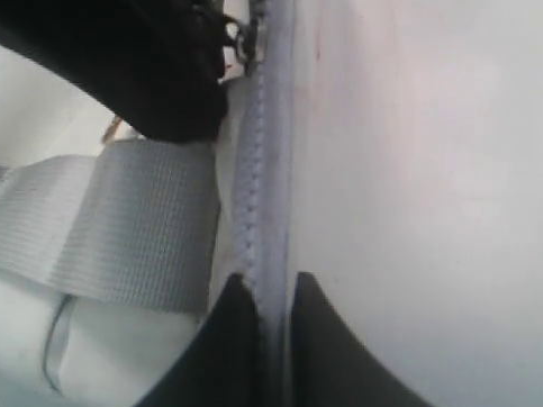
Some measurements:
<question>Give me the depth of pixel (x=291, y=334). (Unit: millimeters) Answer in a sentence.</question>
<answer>The depth of pixel (x=291, y=334) is 95mm.</answer>
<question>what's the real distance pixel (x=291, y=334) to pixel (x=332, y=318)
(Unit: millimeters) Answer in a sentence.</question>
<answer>Pixel (x=332, y=318) lies at a distance from pixel (x=291, y=334) of about 7mm.</answer>
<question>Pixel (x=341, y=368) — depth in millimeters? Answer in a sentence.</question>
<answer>From the lens, pixel (x=341, y=368) is about 81mm away.</answer>
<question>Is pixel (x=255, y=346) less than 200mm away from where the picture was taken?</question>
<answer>yes</answer>
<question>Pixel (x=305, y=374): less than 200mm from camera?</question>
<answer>yes</answer>
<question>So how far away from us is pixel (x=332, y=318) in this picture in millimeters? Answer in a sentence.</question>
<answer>In this image, the depth of pixel (x=332, y=318) is roughly 96mm.</answer>
